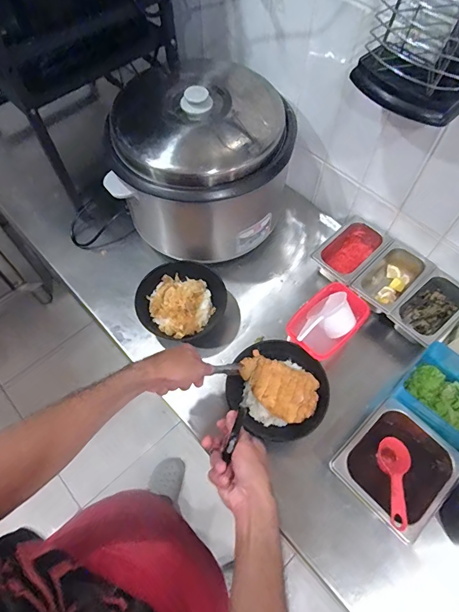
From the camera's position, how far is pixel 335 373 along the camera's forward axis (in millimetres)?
847

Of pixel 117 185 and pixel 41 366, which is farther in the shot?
pixel 41 366

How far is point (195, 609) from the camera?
512mm

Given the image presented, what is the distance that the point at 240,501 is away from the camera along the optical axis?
527 millimetres

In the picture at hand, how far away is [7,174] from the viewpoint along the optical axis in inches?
52.36

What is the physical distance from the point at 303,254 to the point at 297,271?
44mm

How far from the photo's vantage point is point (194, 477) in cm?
145.5

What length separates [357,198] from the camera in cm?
96.3

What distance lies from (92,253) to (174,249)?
8.12 inches

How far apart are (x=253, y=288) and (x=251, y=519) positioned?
55.3cm

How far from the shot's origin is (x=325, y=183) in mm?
998

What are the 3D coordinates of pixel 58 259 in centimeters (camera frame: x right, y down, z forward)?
(-43.4, -11.9, 97.7)

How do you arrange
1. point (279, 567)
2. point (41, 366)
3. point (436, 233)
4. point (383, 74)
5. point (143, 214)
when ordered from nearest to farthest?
point (279, 567) → point (383, 74) → point (436, 233) → point (143, 214) → point (41, 366)

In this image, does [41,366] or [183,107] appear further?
[41,366]

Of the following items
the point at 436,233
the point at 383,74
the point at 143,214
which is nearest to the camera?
the point at 383,74

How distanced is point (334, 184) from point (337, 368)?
1.540 ft

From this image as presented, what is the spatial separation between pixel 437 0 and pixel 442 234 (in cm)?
40.6

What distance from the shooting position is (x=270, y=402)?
694 millimetres

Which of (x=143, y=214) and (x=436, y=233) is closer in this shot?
(x=436, y=233)

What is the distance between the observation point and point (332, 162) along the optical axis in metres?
0.888

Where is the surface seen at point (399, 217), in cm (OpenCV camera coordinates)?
(37.1, -19.2, 83.7)

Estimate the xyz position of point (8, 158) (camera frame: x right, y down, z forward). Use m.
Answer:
(-0.747, -0.496, 1.299)

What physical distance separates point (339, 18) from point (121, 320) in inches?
28.35
